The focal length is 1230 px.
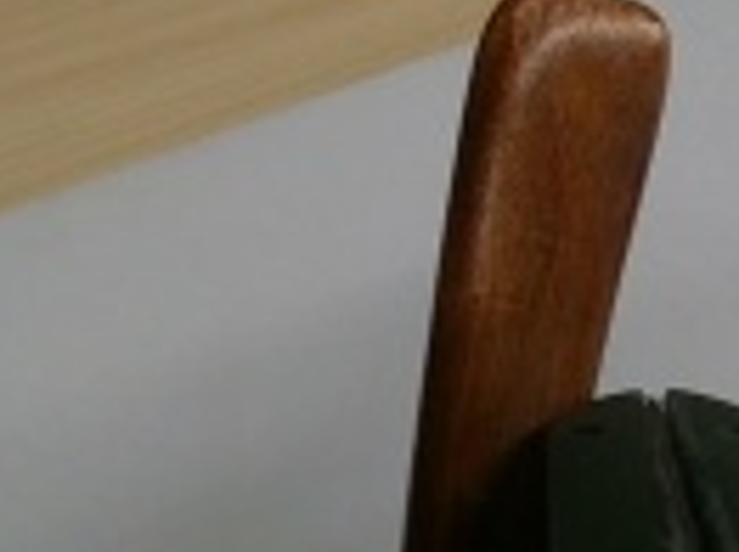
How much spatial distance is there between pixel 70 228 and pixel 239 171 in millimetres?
28

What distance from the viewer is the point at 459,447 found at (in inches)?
3.97

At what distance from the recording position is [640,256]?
0.663 ft

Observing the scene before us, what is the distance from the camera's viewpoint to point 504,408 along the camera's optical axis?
0.329 feet

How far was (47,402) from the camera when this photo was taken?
18.5 cm

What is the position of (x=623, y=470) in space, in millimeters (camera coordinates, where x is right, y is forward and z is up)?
(19, 91, -15)

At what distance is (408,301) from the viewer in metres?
0.196

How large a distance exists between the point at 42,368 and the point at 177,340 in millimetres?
20

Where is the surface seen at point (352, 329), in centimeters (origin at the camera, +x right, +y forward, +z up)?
(-0.2, 19.3, -0.9)

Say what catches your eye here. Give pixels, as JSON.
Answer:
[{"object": "wooden spoon handle", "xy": [538, 216]}]

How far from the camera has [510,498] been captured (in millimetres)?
103

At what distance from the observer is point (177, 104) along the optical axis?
0.816 ft

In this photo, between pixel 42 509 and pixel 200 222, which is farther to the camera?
pixel 200 222

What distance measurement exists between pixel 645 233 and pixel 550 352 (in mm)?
111

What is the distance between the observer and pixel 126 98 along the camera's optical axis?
0.250 m

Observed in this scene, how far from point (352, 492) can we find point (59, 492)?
0.133 feet
